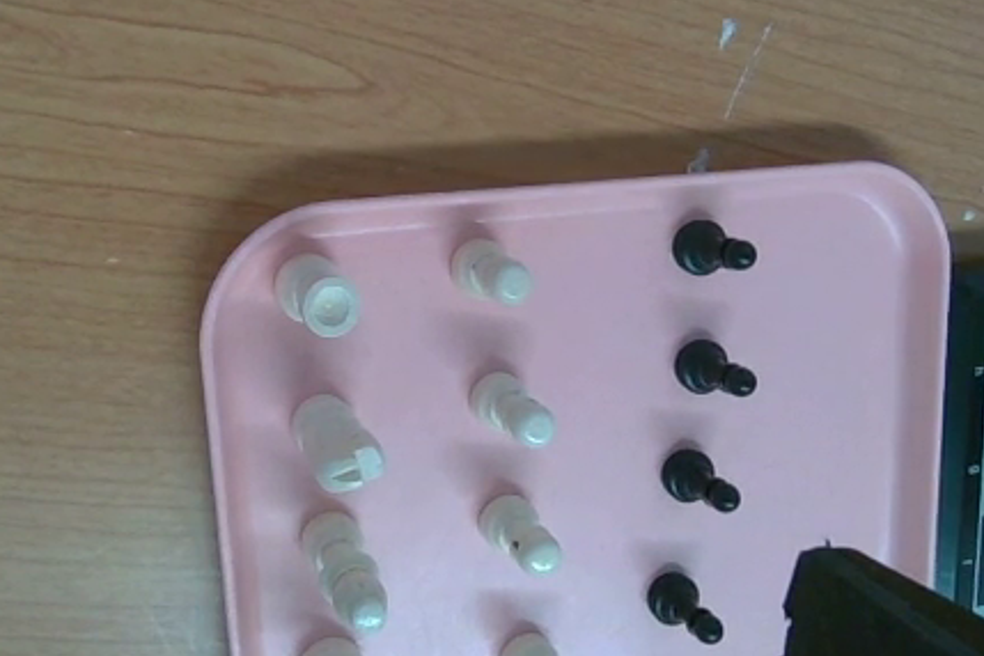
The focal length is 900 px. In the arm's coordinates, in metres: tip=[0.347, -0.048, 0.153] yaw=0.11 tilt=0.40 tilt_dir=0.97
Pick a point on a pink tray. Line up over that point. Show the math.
Pink tray: at (397, 216)
Spot straight below the gripper: (228, 346)
Error right in the picture ≈ 0.044 m
Error up in the picture ≈ 0.031 m
Picture right, in the arm's axes = (cos(yaw), sin(yaw)) = (cos(0.11), sin(0.11)) = (0.994, 0.110)
Picture up, in the arm's axes = (-sin(yaw), cos(yaw)) = (-0.110, 0.994)
Move = error right × picture right + error up × picture up = 0.044 × (0.994, 0.110) + 0.031 × (-0.110, 0.994) = (0.040, 0.036) m
New position = tip + move = (0.347, -0.048) + (0.040, 0.036) = (0.387, -0.012) m
Length of the move = √(0.040² + 0.036²) = 0.054 m
Lined up before moving (within 0.02 m)? 0.054 ≥ 0.02, so no
